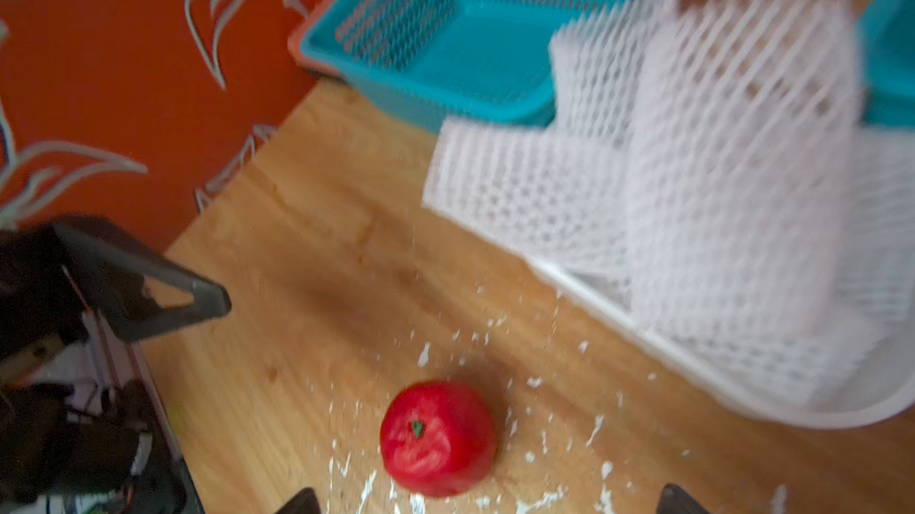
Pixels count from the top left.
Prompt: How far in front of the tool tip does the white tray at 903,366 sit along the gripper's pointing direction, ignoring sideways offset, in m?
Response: Roughly 0.066 m ahead of the tips.

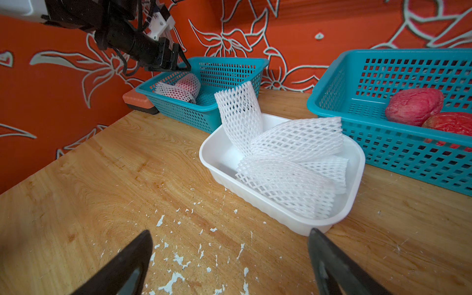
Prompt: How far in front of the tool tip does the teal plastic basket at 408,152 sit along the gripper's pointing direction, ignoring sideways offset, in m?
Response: Roughly 0.139 m ahead of the tips.

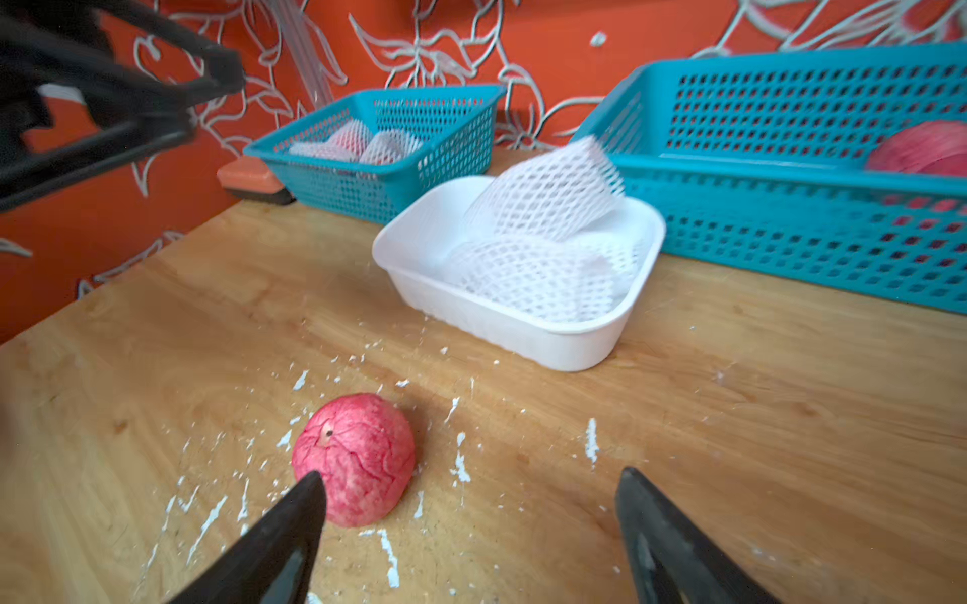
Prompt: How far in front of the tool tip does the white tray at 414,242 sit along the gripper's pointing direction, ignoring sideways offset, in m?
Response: Roughly 0.310 m ahead of the tips.

